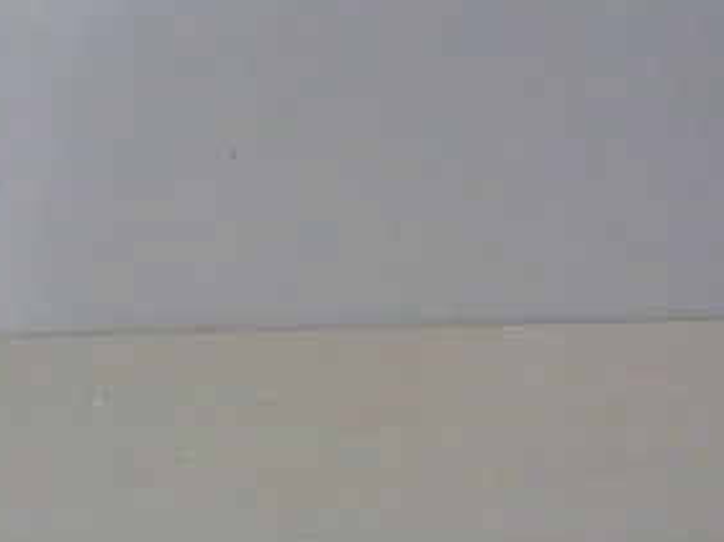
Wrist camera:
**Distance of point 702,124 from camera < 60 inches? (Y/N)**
Y

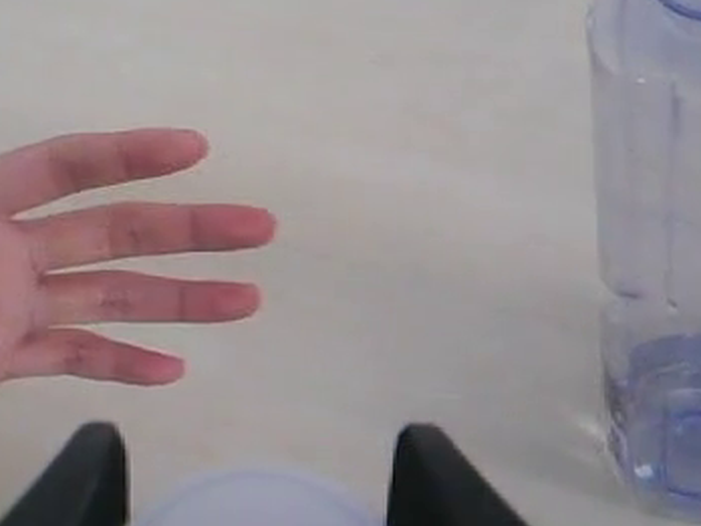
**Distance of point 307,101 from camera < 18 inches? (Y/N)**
N

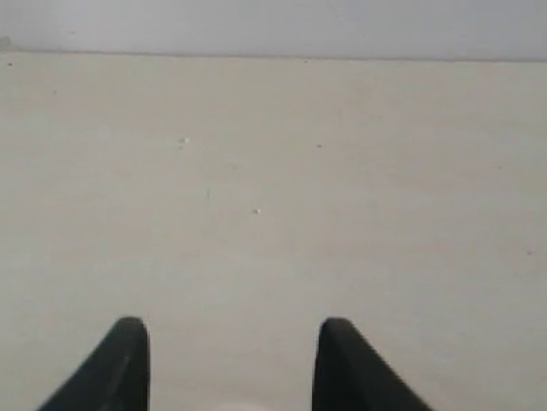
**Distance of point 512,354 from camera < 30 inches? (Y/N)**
Y

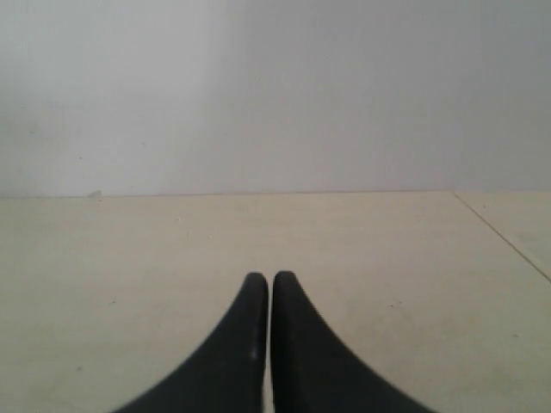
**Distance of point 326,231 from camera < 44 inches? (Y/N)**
Y

